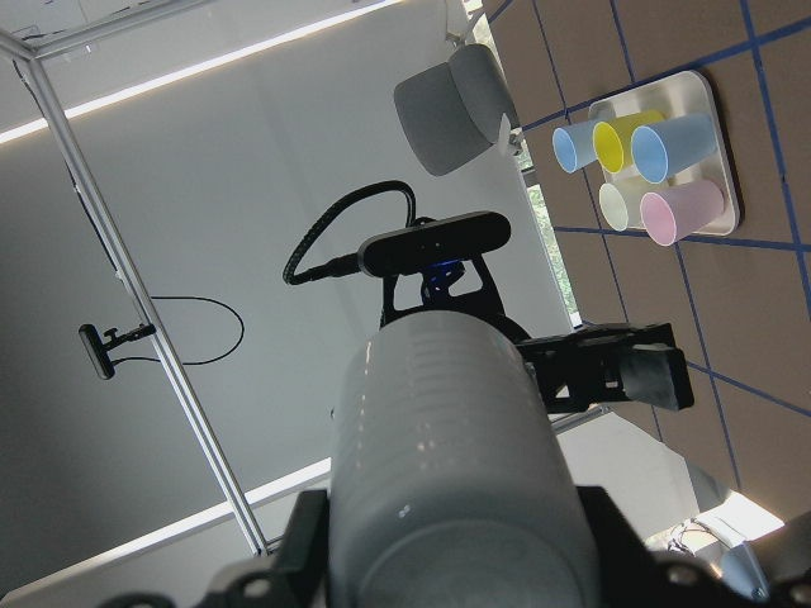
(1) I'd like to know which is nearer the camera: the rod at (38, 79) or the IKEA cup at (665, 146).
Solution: the IKEA cup
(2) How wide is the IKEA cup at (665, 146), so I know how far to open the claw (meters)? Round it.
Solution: 0.06 meters
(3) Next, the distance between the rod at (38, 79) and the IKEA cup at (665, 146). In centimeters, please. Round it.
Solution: 116 centimeters
